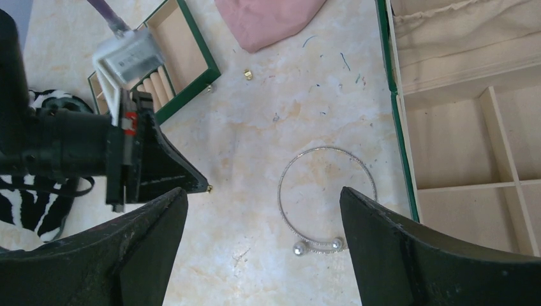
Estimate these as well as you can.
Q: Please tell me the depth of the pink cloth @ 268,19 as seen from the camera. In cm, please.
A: 34.1 centimetres
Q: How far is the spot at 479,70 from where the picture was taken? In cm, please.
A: 20.3 centimetres
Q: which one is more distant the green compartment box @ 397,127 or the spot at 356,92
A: the spot at 356,92
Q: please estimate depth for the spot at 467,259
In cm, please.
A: 5.6 centimetres
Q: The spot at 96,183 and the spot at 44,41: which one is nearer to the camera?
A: the spot at 96,183
